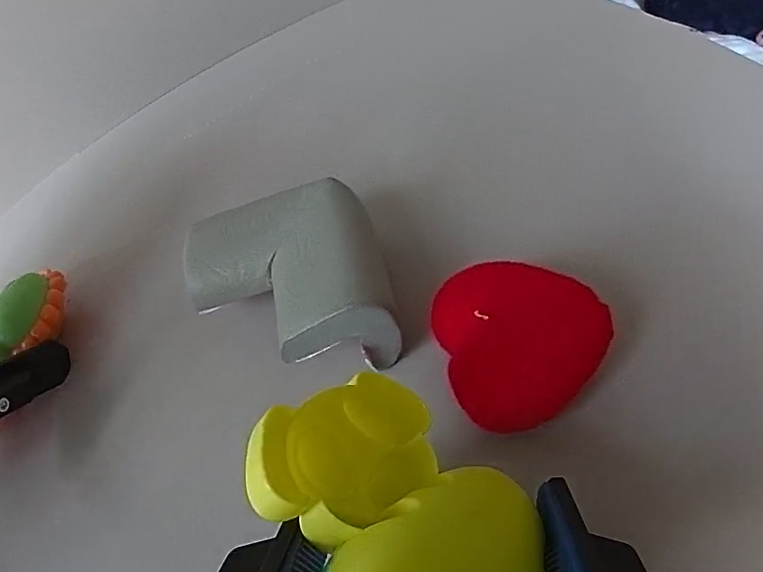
**After turning the image 90 degrees counterclockwise, is the grey foam corner guard below or above the red plush heart? Return JSON.**
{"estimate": "below"}

**From the camera's angle, does the seahorse head right if it's pushed away from the red plush heart? Return JSON.**
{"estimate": "no"}

**Taking image rows numbered from the top, is the row of the red plush heart minus the row of the yellow-green toy positive or negative? Return JSON.**
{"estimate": "negative"}

**Which way should the camera pan to push the seahorse out of the frame as quickly as possible: right or left? Return JSON.**
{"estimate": "right"}

**Suppose an object were set at the exact midpoint of the grey foam corner guard and the yellow-green toy. Would it show up left of the grey foam corner guard in the image? Return JSON.**
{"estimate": "no"}

**Which wording, farther from or closer to, turns 'the grey foam corner guard is ___ the lens than the yellow-green toy' into an incorrect statement? Return JSON.**
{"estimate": "closer to"}

